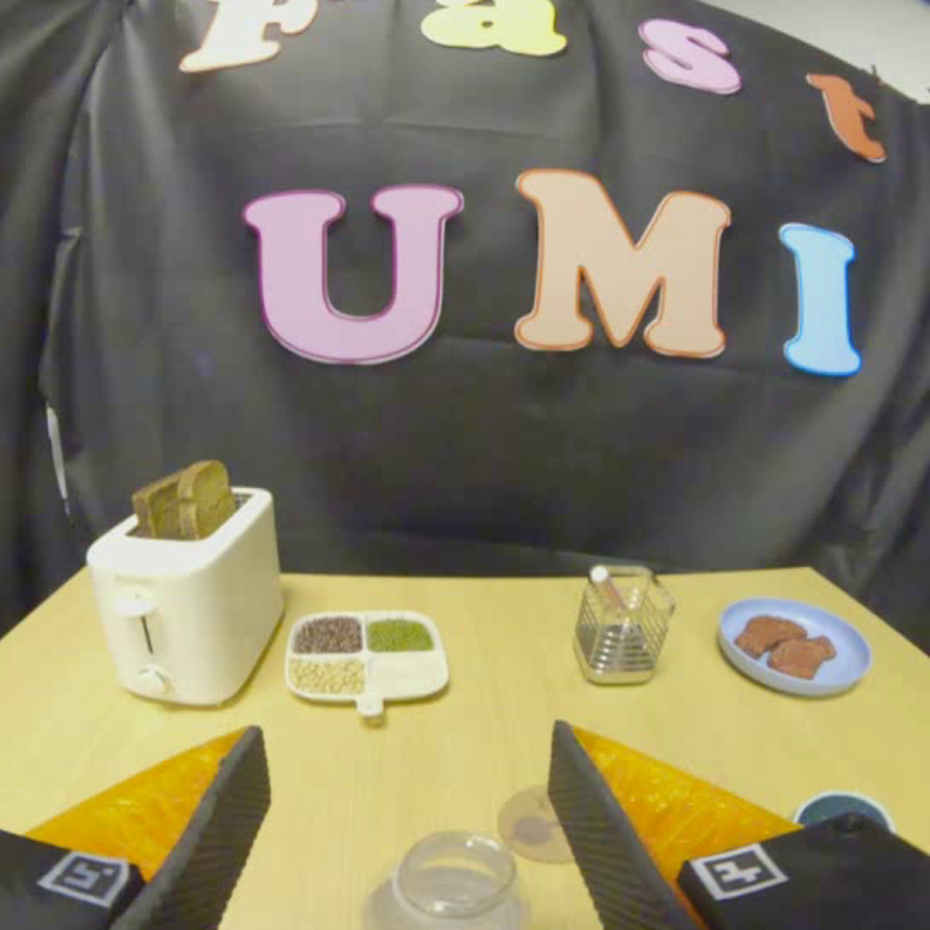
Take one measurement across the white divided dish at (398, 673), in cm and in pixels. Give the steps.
Real size ~ 16.1 cm
Edges: (283, 664), (447, 664)
Apparent size = 447 - 283 = 164 px
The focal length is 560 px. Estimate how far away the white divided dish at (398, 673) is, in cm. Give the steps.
Distance from the camera = focal length * real size / apparent size = 560 * 16.1 / 164 = 55.0 cm
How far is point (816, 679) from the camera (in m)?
0.519
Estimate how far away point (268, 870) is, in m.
0.300
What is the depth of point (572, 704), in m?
0.498
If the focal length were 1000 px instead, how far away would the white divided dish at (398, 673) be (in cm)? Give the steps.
Distance from the camera = focal length * real size / apparent size = 1000 * 16.1 / 164 = 98.2 cm
